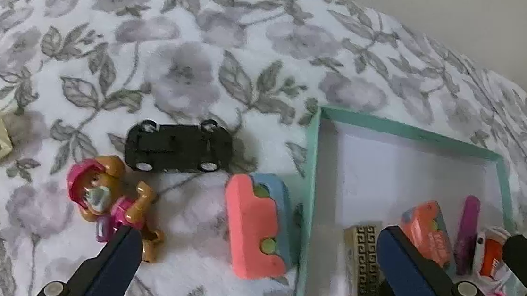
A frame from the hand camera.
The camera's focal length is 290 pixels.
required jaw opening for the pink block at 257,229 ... 4.4 cm
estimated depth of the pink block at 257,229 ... 17.8 cm
